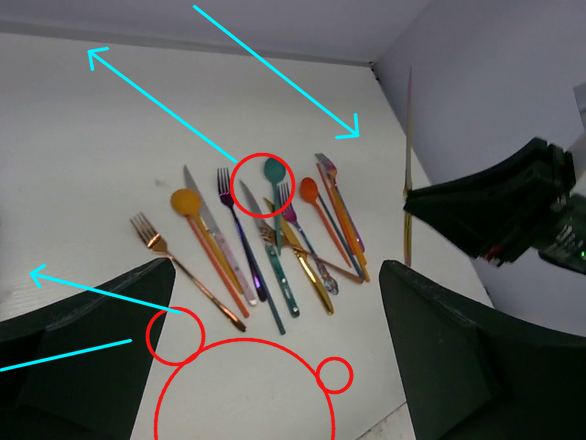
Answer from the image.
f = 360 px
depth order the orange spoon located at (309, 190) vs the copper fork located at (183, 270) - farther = The orange spoon.
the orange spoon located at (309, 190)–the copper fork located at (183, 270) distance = 26.3 centimetres.
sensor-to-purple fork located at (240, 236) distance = 54.2 centimetres.
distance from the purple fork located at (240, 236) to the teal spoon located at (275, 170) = 14.3 centimetres.
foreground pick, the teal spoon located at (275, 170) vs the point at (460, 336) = The point at (460, 336).
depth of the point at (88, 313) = 8.8 centimetres.
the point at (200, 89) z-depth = 61.9 centimetres.
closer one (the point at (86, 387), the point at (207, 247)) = The point at (86, 387).
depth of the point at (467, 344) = 7.6 centimetres.
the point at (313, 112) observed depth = 74.0 centimetres.
